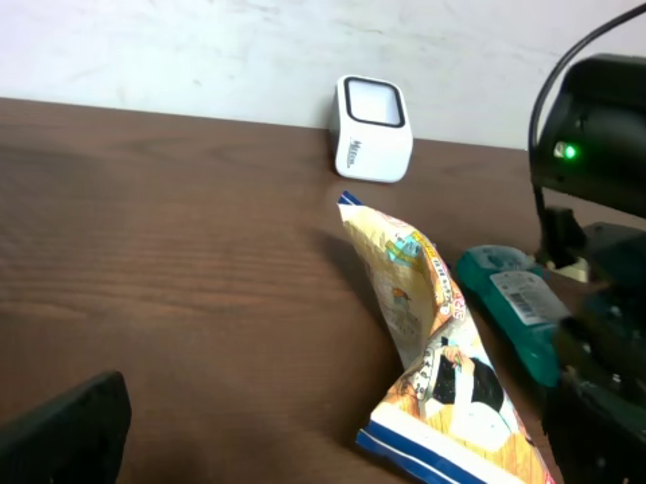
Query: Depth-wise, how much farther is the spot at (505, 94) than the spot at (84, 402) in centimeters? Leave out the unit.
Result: 57.3
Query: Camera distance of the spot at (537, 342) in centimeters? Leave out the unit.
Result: 30.5
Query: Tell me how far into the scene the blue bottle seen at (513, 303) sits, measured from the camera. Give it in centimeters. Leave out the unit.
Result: 33.6
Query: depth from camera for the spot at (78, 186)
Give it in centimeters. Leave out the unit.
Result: 40.1
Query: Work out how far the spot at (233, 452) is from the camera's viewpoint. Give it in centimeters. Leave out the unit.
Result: 23.7
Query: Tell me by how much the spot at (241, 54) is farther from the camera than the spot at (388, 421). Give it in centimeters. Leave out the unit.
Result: 31.9
